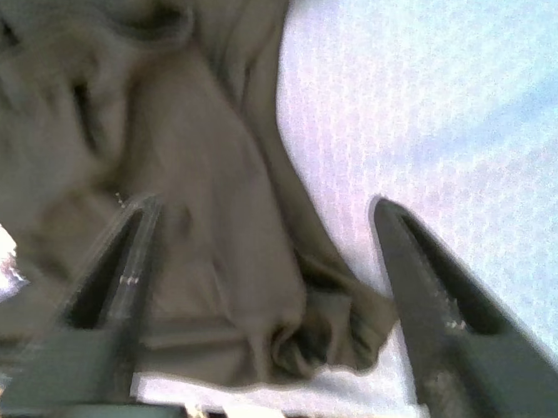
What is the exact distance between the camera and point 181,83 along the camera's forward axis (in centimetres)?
19.6

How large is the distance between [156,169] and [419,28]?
141 millimetres

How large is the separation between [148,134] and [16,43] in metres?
0.082

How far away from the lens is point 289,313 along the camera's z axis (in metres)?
0.203

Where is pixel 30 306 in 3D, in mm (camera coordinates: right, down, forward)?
(-159, 63, 242)

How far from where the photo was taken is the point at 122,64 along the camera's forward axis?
19.1 centimetres

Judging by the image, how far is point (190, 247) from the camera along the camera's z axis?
0.715 feet

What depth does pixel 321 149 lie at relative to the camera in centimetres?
20.0

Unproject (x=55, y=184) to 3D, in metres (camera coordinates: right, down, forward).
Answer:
(-0.122, -0.014, 0.210)

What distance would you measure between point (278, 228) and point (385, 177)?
5.6 cm

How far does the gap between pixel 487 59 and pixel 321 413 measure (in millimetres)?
202

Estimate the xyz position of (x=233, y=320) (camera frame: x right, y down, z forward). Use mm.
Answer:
(-25, 61, 219)

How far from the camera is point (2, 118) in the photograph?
20.6 centimetres

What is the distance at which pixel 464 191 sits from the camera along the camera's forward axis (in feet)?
0.642

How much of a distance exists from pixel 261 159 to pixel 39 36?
0.127m

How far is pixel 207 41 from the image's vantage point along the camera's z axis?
0.626 ft

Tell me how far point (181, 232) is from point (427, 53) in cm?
14.7

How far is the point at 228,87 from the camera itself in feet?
0.641
